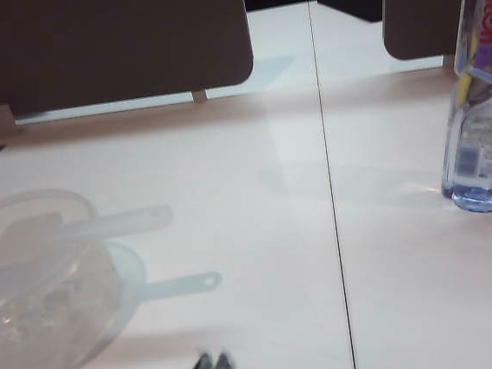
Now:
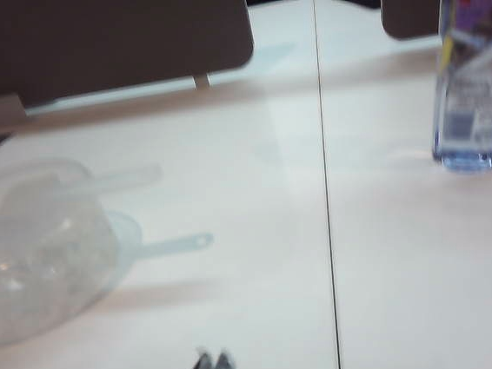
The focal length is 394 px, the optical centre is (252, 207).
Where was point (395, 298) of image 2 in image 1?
[414, 354]
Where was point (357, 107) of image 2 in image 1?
[361, 131]
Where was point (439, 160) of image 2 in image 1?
[449, 196]
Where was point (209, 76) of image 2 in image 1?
[207, 90]
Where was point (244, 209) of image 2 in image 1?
[251, 244]
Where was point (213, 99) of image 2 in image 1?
[212, 115]
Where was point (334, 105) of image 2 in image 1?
[337, 128]
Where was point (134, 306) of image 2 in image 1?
[140, 355]
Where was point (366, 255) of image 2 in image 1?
[381, 303]
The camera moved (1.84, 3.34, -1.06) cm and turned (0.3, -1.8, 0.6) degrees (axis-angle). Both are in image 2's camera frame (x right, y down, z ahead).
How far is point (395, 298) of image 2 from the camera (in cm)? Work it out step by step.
Same point in image 1: (414, 354)
Lens distortion: small
Corrected for the turn = (414, 354) rotated by (-0.3, 1.8, -0.6) degrees = (431, 357)
Shift in y = 357 - 298 = 59 px
Pixels from centre = 357 - 207 = 150 px
Depth = (focal length * move down - pixels from centre * move ahead) / shift = (394 * 3.34 - 150 * (-1.06)) / 59 = (1315.96 - (-159)) / 59 = 1474.96 / 59 = 25.0 cm
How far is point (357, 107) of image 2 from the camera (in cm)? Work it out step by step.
Same point in image 1: (361, 131)
Lens distortion: small
Corrected for the turn = (361, 131) rotated by (-0.3, 1.8, -0.6) degrees = (374, 131)
Shift in y = 131 - 107 = 24 px
Pixels from centre = 131 - 207 = -76 px
Depth = (focal length * move down - pixels from centre * move ahead) / shift = (394 * 3.34 - (-76) * (-1.06)) / 24 = (1315.96 - 80.56) / 24 = 1235.4 / 24 = 51.5 cm
